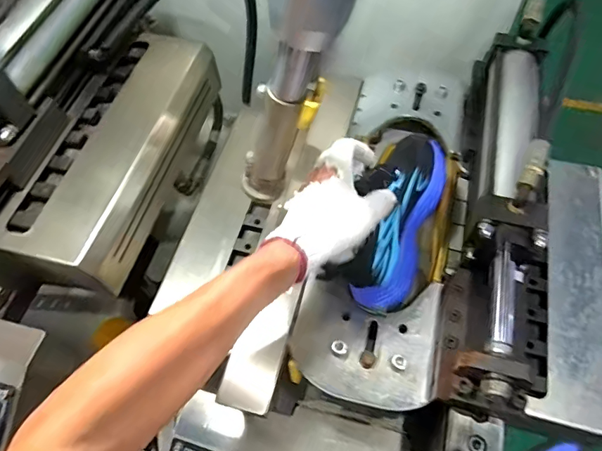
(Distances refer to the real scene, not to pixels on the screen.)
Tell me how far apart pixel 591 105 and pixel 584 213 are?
1653 millimetres

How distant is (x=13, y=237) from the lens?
18.54 inches

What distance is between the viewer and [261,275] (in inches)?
15.17

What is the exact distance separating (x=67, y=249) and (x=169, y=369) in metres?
0.197

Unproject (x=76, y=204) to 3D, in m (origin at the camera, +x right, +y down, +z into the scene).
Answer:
(-0.248, -0.024, 0.495)

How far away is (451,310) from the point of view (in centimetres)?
49.9

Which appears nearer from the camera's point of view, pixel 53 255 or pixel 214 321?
pixel 214 321

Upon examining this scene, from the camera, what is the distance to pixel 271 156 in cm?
43.9

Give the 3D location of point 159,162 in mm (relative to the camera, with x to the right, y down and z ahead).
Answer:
(-176, -78, 558)

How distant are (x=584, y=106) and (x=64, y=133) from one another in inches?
82.33

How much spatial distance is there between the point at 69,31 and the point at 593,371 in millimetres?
720

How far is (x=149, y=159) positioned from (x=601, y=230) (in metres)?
0.579

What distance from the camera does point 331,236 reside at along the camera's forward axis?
0.409 meters

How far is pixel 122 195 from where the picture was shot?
0.503 meters

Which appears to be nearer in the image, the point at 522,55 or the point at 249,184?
the point at 249,184

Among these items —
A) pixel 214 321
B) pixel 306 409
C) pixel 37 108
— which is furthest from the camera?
pixel 306 409

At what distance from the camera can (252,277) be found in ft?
1.258

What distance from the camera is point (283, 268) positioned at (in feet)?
1.286

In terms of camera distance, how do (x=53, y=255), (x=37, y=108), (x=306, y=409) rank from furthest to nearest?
(x=306, y=409) → (x=37, y=108) → (x=53, y=255)

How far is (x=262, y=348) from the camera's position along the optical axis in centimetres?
49.1

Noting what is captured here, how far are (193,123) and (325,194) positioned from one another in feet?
0.964

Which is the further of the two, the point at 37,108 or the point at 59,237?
the point at 37,108

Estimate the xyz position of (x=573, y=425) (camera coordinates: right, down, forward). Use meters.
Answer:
(0.284, 0.209, 0.471)
